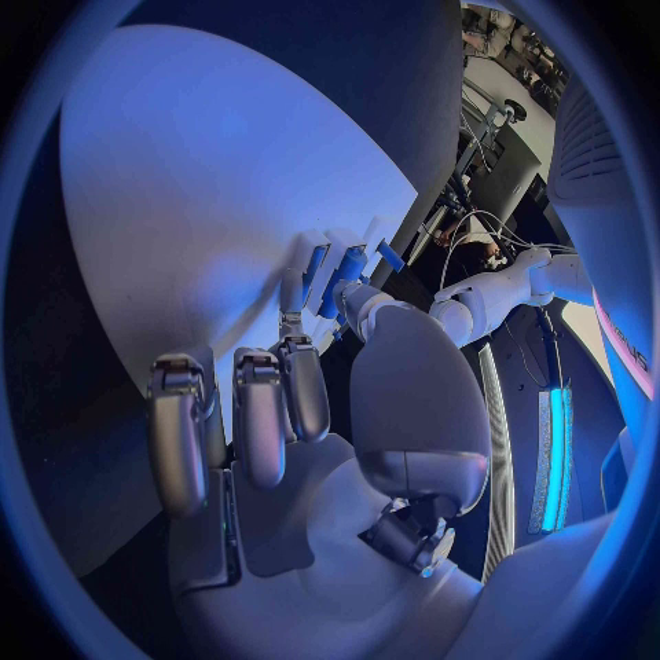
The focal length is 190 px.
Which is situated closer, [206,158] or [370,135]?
[206,158]

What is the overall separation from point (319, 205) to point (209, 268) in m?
0.073

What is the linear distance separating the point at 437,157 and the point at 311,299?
13.23 inches

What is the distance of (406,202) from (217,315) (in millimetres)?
291

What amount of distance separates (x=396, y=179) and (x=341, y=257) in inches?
4.56

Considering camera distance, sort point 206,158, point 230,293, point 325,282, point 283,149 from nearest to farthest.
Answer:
point 206,158 < point 283,149 < point 230,293 < point 325,282

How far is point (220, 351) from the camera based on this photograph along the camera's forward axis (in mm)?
118

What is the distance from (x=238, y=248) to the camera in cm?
8.1

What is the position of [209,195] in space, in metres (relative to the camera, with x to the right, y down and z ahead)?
(-0.043, -0.039, 0.054)

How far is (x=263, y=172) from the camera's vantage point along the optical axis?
66mm

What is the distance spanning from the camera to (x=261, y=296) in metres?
0.122

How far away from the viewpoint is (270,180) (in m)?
0.071

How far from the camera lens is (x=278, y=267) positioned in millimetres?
117

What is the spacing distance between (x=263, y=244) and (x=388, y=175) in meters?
0.140

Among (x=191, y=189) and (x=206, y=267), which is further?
(x=206, y=267)

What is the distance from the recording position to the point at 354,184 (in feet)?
0.401

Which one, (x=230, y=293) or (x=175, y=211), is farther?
(x=230, y=293)

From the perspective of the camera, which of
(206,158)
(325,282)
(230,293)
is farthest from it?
(325,282)

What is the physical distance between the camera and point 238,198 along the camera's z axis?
6.5cm

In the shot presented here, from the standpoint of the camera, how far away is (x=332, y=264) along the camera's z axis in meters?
0.142

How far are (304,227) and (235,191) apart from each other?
0.184 ft

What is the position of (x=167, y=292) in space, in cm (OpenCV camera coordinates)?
(-6.6, -1.2, 6.0)

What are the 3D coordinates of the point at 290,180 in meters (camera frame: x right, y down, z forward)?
(-0.017, -0.059, 0.080)
